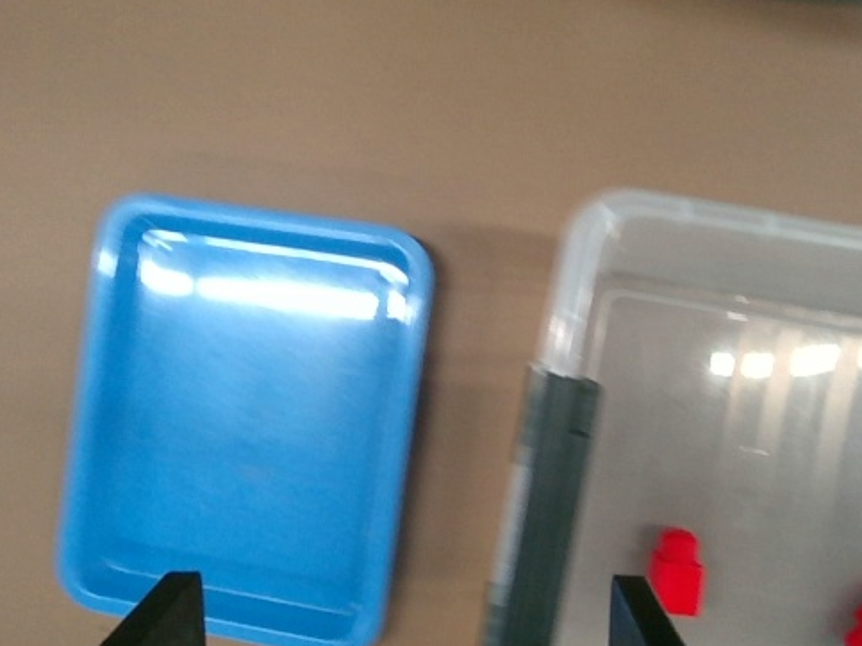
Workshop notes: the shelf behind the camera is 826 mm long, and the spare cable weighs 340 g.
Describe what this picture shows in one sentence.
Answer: A shiny blue tray sits on a brown surface beside a clear plastic container with small red objects in it, and dark gripper fingers show at the bottom edge.
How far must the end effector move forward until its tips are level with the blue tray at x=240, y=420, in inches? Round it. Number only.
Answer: 15
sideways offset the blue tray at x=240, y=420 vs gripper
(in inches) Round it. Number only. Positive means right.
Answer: -6
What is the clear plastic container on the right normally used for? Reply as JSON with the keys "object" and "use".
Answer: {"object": "clear plastic container", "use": "storing or carrying things"}
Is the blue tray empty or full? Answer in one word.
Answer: Empty
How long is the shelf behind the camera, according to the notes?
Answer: The shelf behind the camera is 826 mm long.
